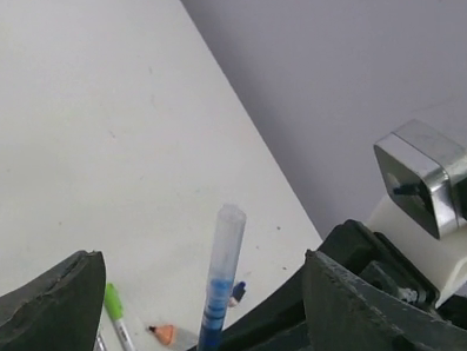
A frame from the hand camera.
Q: To make the centring error on the green-capped pen at (113, 306) worse, should the camera be rotated right or left?
A: right
Q: Which side of the green-capped pen at (113, 306) needs a block so the blue pen at (220, 271) can't slide sideways into it, left or right, from the camera's view?
A: right
